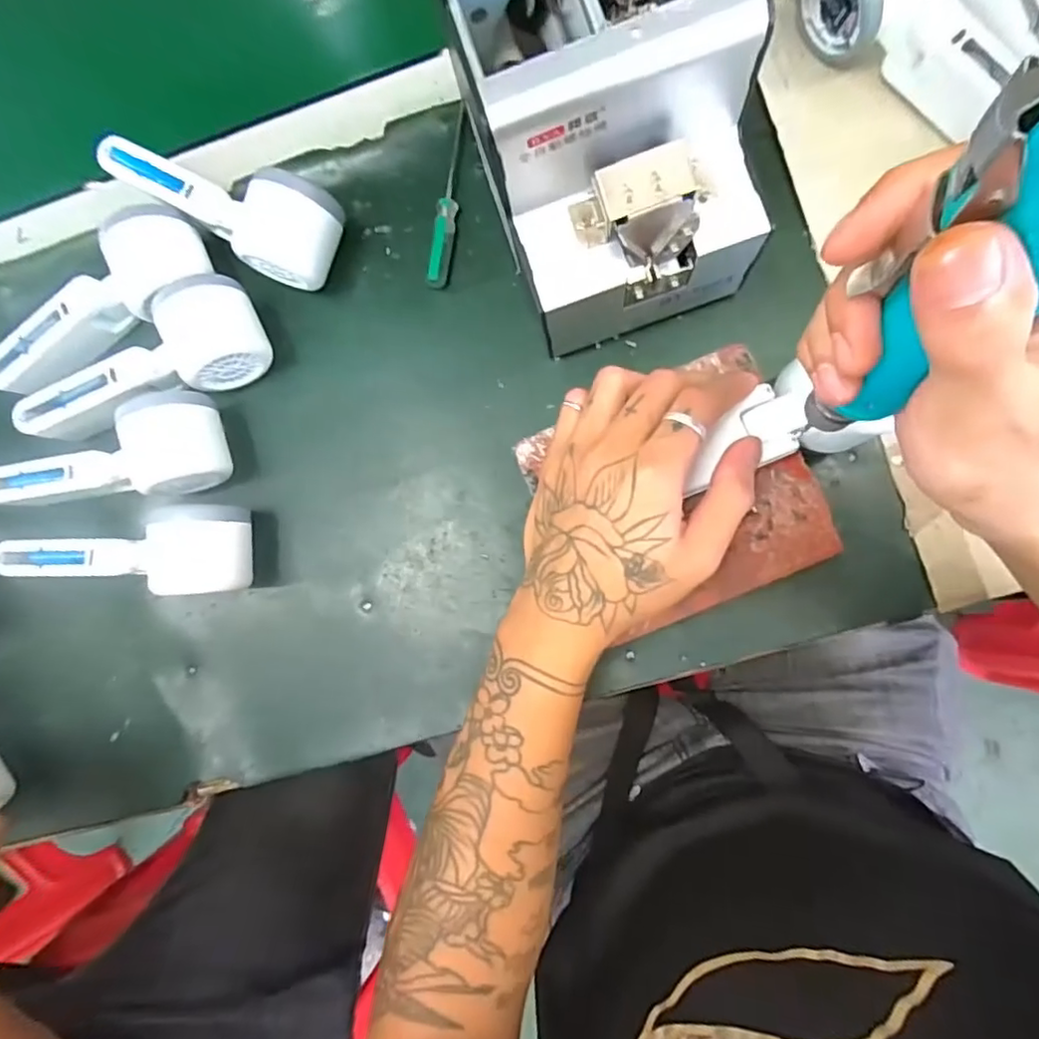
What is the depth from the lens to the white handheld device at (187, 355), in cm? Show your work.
Opposite edges: (12, 411), (263, 326)
True size across the view ~ 17.8 cm
Apparent size = sqrt((263 - 12)**2 + (411 - 326)**2) = 265 px
Focal length ~ 600 px
Depth = focal length * true size / apparent size = 600 * 17.8 / 265 = 40.3 cm
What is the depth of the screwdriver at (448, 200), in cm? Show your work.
Opposite edges: (462, 105), (436, 289)
True size across the view ~ 12.4 cm
Apparent size = sqrt((462 - 436)**2 + (289 - 105)**2) = 186 px
Depth = focal length * true size / apparent size = 600 * 12.4 / 186 = 40.0 cm
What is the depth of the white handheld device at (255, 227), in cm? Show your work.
Opposite edges: (102, 139), (336, 256)
True size across the view ~ 17.5 cm
Apparent size = sqrt((336 - 102)**2 + (256 - 139)**2) = 262 px
Depth = focal length * true size / apparent size = 600 * 17.5 / 262 = 40.1 cm
